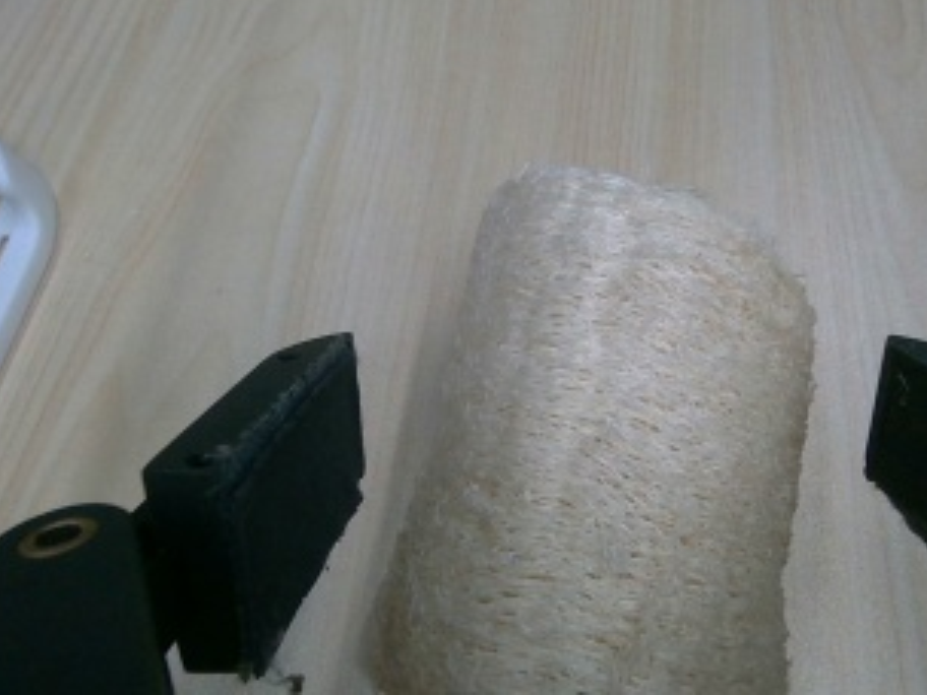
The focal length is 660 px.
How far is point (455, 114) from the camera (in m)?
0.179
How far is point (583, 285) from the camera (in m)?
0.092
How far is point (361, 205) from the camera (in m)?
0.168
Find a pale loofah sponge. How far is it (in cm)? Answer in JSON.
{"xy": [586, 571], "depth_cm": 7.8}
